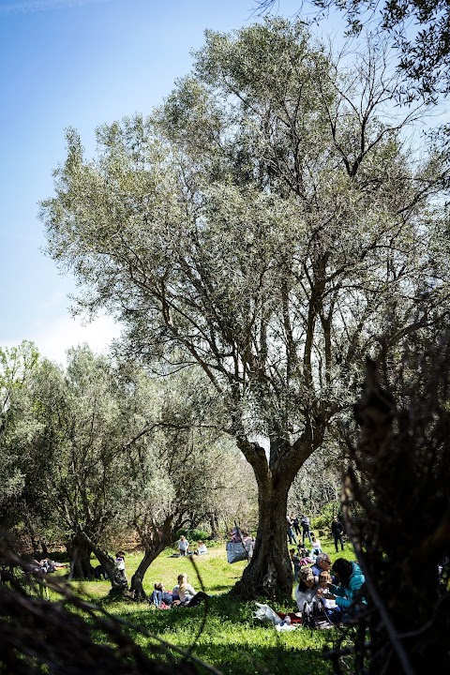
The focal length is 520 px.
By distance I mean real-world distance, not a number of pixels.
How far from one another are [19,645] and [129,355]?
500 inches

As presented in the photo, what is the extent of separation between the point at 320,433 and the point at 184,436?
988 centimetres

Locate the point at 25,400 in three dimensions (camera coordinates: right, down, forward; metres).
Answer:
(-9.03, 2.87, 23.78)

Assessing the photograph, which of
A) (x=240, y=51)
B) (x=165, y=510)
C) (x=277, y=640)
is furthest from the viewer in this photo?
(x=165, y=510)

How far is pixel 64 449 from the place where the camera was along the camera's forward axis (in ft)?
71.6

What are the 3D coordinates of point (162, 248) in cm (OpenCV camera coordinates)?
(-140, -199, 1180)

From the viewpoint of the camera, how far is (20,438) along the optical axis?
72.1 ft

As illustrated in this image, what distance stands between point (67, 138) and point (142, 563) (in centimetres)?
1571

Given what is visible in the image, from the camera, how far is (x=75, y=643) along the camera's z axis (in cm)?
150

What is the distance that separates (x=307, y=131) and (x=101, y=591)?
789 inches

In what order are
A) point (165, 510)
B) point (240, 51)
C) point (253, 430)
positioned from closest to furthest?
point (253, 430)
point (240, 51)
point (165, 510)

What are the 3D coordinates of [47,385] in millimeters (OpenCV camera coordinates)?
(-7379, 2005, 21781)

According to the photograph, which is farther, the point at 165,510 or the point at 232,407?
the point at 165,510

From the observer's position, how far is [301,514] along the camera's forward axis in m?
34.1

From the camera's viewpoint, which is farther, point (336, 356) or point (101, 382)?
point (101, 382)

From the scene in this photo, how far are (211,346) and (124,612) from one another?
866cm

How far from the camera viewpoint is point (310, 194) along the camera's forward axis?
11812mm

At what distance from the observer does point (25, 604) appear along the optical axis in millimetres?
1535

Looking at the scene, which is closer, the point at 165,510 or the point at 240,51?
the point at 240,51

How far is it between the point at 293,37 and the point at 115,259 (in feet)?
22.5

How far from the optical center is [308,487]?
75.2 feet

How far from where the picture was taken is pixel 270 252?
10781mm

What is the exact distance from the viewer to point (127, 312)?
13766 mm
